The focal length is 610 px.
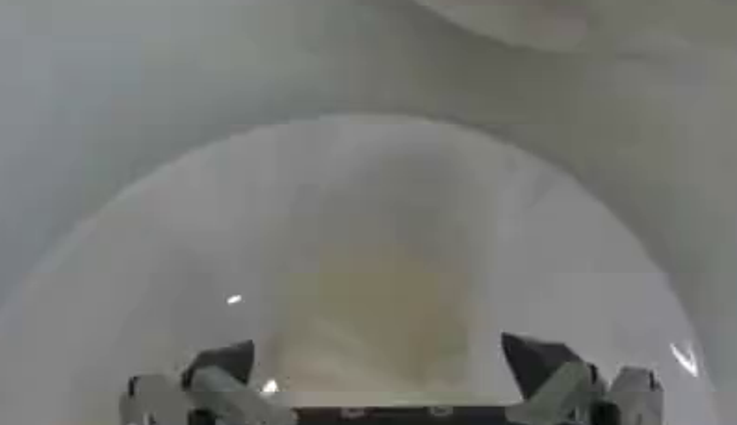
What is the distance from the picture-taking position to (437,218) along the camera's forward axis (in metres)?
0.243

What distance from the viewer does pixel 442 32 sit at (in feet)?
0.853

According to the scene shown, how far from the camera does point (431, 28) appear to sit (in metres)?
0.259

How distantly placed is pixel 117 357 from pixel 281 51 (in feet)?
0.434

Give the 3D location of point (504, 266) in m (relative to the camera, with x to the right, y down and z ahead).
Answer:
(0.056, 0.022, 0.253)

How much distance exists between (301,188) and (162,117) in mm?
62

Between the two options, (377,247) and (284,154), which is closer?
(284,154)

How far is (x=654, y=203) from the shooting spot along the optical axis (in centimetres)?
28.5

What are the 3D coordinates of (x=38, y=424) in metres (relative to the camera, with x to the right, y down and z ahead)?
(-0.115, 0.073, 0.206)

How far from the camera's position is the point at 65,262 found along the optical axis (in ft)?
0.656

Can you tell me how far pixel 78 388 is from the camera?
21.1 centimetres

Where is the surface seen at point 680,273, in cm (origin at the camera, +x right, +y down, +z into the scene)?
(14.6, 2.9, 28.7)

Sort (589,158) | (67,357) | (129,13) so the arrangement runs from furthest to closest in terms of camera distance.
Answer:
(589,158), (129,13), (67,357)

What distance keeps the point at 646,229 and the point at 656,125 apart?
0.161 feet

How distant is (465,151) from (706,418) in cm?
15.7

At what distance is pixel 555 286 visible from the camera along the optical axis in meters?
0.256

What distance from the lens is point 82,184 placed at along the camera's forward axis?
224mm

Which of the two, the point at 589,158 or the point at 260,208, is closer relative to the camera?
the point at 260,208

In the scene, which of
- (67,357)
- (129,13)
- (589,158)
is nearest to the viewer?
(67,357)

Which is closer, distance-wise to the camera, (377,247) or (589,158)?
(377,247)

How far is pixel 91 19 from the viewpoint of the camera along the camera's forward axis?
0.225m

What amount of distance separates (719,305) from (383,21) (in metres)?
0.208

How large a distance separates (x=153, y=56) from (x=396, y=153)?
10.1 cm
